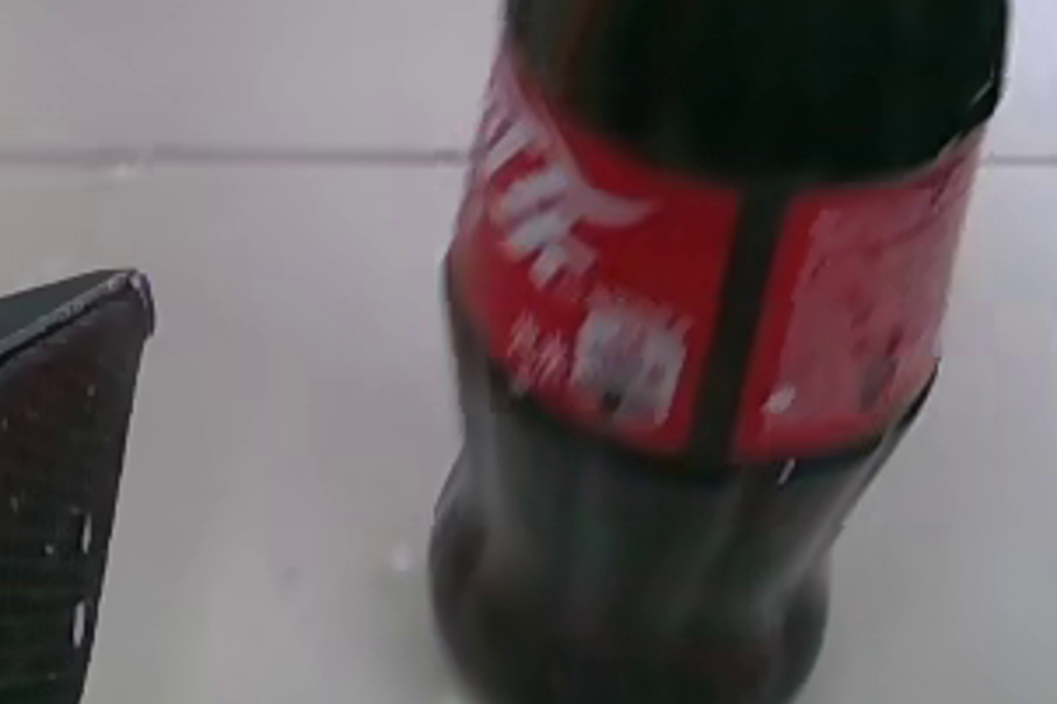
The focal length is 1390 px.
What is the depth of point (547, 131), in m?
0.138
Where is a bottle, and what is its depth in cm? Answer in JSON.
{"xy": [757, 8], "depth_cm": 12.3}
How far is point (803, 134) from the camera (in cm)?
12.7
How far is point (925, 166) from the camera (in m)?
0.134
